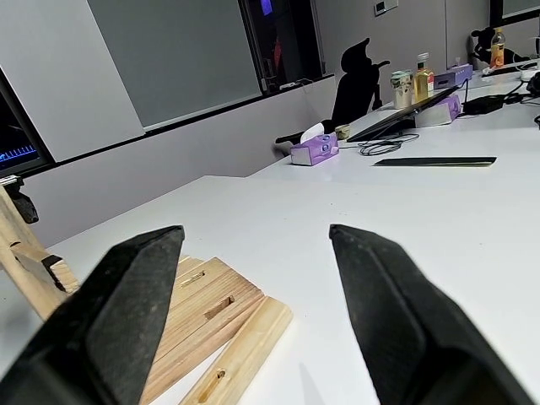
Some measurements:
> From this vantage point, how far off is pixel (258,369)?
23.4 cm
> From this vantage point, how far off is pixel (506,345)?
19.8 cm
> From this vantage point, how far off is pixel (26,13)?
103.2 cm
